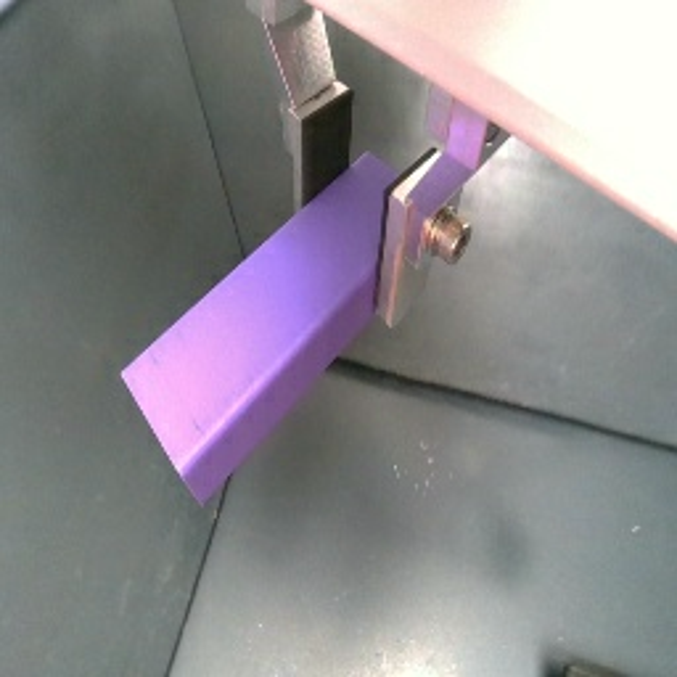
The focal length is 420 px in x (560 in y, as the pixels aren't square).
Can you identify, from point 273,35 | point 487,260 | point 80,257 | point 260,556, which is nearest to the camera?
point 273,35

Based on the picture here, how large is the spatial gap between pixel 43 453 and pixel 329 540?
0.163 meters

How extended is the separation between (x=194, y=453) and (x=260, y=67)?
241 mm

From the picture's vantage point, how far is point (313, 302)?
141 mm

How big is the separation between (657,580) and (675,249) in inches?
6.13

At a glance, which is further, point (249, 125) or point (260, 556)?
point (249, 125)

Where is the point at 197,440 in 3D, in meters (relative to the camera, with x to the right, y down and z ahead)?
(-0.039, 0.022, 0.122)

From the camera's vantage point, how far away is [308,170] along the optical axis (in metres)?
0.156

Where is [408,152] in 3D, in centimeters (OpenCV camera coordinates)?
(5.3, -9.7, 28.2)

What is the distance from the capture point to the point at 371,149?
0.286 m

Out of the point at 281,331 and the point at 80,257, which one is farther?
the point at 80,257

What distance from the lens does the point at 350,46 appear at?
0.278m

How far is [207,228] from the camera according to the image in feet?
0.958

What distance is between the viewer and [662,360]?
27.2 cm

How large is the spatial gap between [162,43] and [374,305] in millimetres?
235

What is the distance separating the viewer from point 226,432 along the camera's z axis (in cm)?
12.5

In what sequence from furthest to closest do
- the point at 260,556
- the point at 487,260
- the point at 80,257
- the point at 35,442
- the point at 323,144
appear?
the point at 487,260 → the point at 260,556 → the point at 80,257 → the point at 35,442 → the point at 323,144

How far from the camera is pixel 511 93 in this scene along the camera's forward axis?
62 millimetres

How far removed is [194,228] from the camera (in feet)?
0.931

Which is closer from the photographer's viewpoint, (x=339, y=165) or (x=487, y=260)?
(x=339, y=165)

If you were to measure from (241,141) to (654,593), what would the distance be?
348mm

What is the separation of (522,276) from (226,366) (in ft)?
0.735

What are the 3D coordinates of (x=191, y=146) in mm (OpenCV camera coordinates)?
(-98, -103, 292)
